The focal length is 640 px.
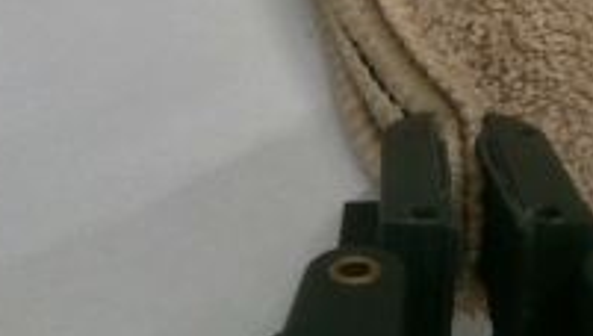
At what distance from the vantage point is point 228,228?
0.359ft

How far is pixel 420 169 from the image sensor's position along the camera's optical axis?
0.081 metres

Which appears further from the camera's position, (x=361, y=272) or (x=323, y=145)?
(x=323, y=145)

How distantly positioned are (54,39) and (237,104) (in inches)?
1.32

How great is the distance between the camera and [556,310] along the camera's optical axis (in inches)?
2.81

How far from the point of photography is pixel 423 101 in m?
0.096

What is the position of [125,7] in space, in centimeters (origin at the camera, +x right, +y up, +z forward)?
(-3.1, 3.0, 12.2)

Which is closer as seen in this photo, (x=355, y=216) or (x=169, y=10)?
(x=355, y=216)

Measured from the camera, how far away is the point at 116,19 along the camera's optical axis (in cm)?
12.1

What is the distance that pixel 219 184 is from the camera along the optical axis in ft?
0.368

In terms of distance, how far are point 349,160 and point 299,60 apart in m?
0.024

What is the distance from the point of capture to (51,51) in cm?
11.7

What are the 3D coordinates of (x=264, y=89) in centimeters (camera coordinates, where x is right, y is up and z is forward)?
(-0.6, 1.4, 11.9)

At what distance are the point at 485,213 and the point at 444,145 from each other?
12mm

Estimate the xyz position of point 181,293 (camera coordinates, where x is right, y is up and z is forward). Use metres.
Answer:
(-0.017, -0.019, 0.105)

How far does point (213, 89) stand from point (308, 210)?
28 millimetres

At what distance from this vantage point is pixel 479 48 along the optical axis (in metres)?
0.099

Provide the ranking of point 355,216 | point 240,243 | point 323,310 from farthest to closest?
point 240,243 > point 355,216 > point 323,310

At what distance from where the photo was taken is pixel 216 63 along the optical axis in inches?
4.74

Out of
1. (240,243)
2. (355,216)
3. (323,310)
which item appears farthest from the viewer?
(240,243)

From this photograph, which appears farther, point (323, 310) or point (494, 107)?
point (494, 107)

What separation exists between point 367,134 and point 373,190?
1.3cm
